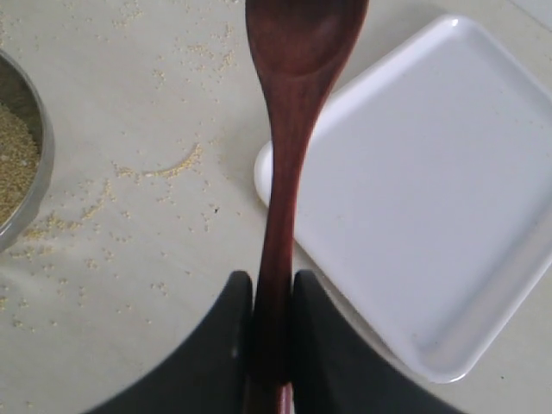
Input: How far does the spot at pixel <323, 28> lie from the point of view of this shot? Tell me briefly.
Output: Around 4.6 inches.
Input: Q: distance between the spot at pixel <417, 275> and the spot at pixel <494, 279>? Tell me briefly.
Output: roughly 2.4 inches
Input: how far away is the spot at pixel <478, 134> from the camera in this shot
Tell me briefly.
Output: Depth: 13.9 inches.
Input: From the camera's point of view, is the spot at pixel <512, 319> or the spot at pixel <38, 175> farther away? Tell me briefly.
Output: The spot at pixel <512, 319>.
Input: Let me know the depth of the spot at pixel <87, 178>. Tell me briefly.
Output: Depth: 10.8 inches.
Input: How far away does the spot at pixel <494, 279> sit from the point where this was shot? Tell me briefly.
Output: 12.2 inches.
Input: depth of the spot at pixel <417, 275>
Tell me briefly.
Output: 11.8 inches or so.
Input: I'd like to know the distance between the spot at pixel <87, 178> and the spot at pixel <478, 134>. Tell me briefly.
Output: Estimated: 11.8 inches.
